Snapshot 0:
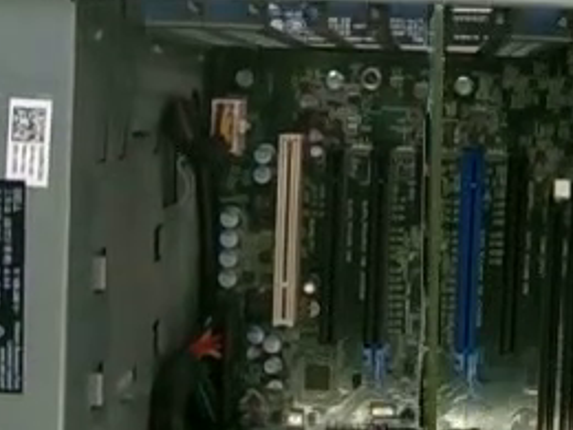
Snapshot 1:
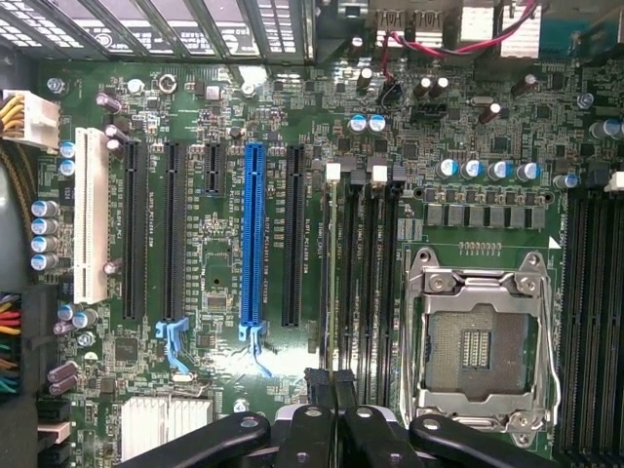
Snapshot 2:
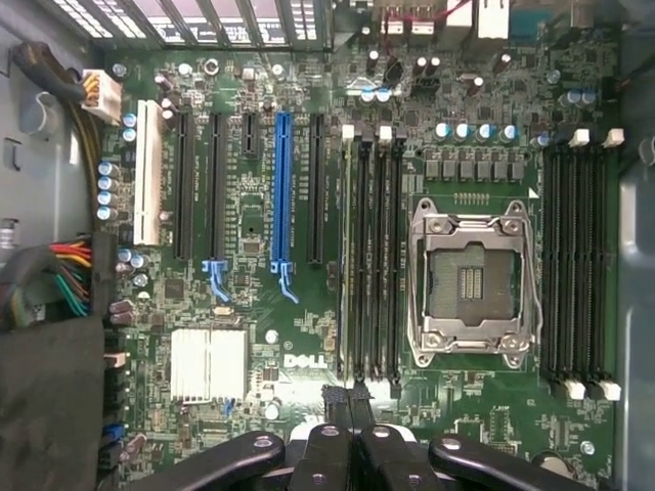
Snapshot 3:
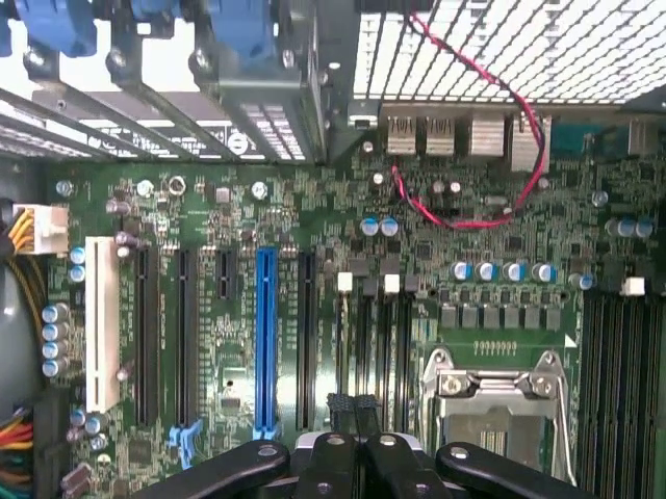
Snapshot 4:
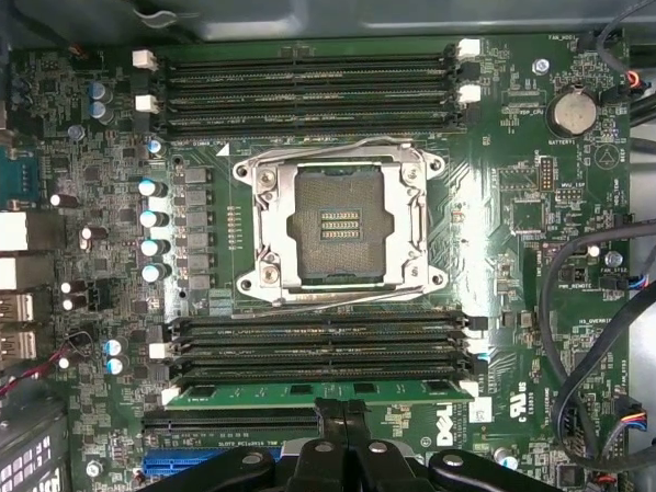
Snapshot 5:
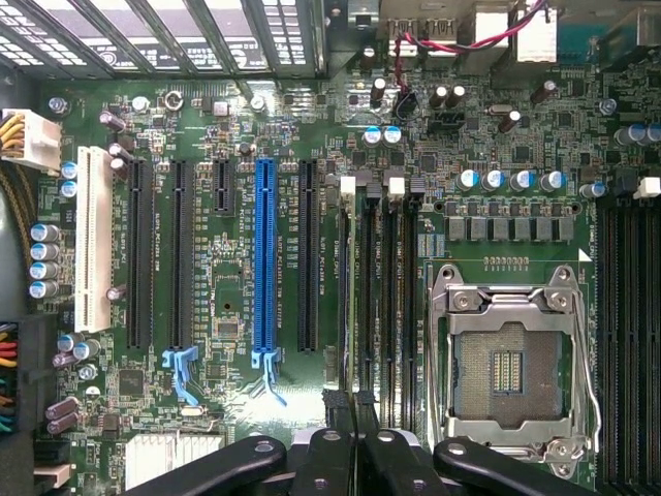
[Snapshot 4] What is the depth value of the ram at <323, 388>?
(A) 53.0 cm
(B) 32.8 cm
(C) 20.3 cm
C
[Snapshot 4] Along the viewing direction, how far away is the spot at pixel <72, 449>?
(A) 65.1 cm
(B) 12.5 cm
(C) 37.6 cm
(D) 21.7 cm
D
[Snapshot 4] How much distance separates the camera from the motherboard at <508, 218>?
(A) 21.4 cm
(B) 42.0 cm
A
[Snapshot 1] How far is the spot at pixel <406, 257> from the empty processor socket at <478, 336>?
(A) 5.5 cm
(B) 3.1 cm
A
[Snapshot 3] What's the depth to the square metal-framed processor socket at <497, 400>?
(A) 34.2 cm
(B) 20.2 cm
B
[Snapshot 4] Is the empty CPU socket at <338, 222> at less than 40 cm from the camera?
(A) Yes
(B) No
A
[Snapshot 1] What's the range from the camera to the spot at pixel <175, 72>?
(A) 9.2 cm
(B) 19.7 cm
B
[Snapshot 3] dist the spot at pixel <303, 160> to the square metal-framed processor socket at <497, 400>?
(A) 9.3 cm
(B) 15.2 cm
B
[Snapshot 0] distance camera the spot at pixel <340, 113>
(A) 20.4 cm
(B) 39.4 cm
B
